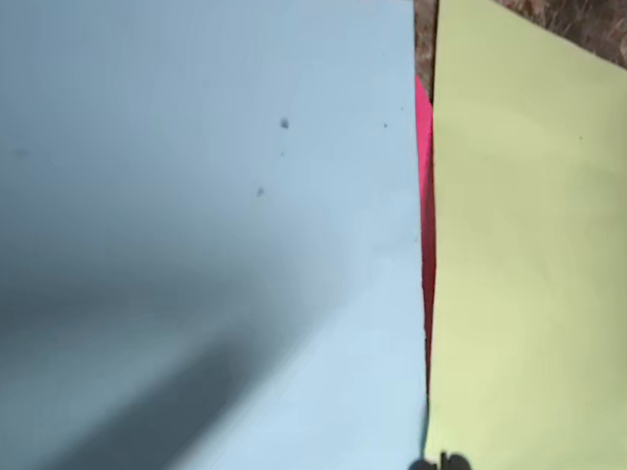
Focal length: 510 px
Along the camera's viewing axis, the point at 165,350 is 11.4cm out.
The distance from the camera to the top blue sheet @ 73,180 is 10.6cm.
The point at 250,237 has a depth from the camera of 12.1cm.
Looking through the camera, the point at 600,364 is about 18.2cm away.
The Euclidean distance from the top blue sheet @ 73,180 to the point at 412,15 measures 9.1cm.
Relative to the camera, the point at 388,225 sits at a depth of 13.7cm.
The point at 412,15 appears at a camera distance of 13.7cm.
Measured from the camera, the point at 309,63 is 12.4cm away.
